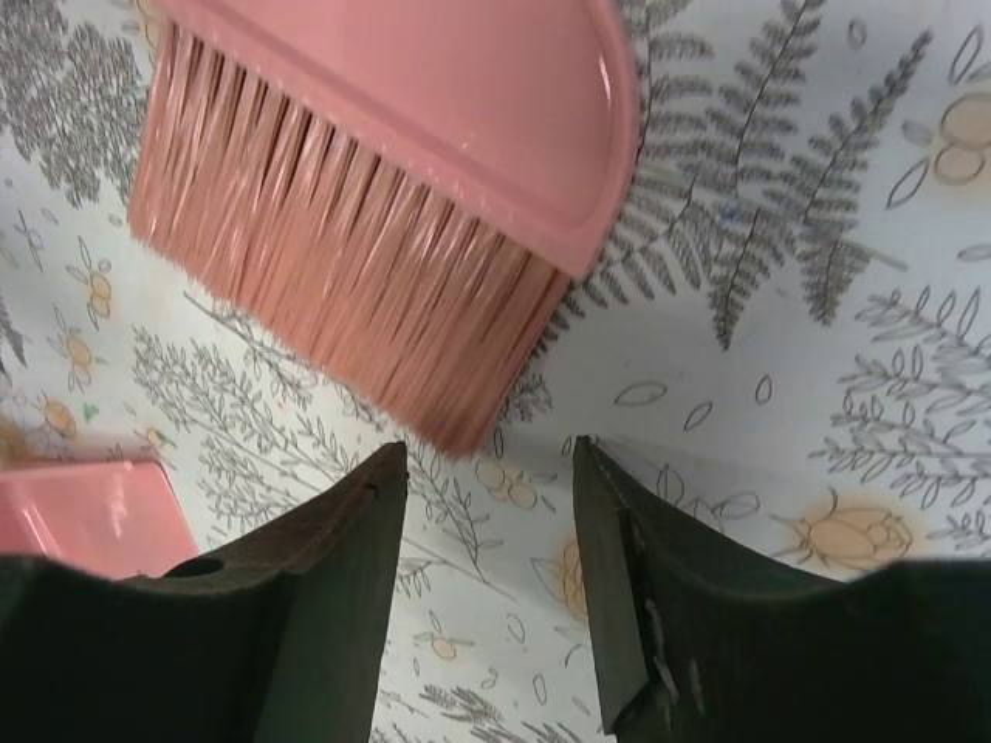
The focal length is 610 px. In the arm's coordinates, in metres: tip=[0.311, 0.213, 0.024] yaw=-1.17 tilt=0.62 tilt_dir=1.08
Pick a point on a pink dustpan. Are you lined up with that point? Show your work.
Pink dustpan: pixel (109, 519)
Where the gripper would land if it went straight down: (509, 435)
Offset right in the picture ≈ -0.190 m
Offset up in the picture ≈ -0.085 m
Picture right, in the arm's axes = (cos(yaw), sin(yaw)) = (cos(-1.17), sin(-1.17)) = (0.390, -0.921)
Picture up, in the arm's axes = (-sin(yaw), cos(yaw)) = (0.921, 0.390)
Move = offset right · picture right + offset up · picture up = -0.190 · (0.390, -0.921) + (-0.085) · (0.921, 0.390) = (-0.152, 0.142) m
Goal = tip + move = (0.311, 0.213) + (-0.152, 0.142) = (0.159, 0.355) m
Distance to move = √((-0.152)² + 0.142²) = 0.208 m
Lined up (within 0.02 m)? 0.208 ≥ 0.02, so no
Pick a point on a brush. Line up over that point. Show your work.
Brush: pixel (390, 177)
Where the gripper would land if it went straight down: (509, 435)
Offset right in the picture ≈ -0.027 m
Offset up in the picture ≈ 0.064 m
Picture right, in the arm's axes = (cos(yaw), sin(yaw)) = (cos(-1.17), sin(-1.17)) = (0.390, -0.921)
Picture up, in the arm's axes = (-sin(yaw), cos(yaw)) = (0.921, 0.390)
Move = offset right · picture right + offset up · picture up = -0.027 · (0.390, -0.921) + 0.064 · (0.921, 0.390) = (0.048, 0.050) m
Goal = tip + move = (0.311, 0.213) + (0.048, 0.050) = (0.359, 0.263) m
Distance to move = √(0.048² + 0.050²) = 0.069 m
Lined up before the move (within 0.02 m)? 0.069 ≥ 0.02, so no
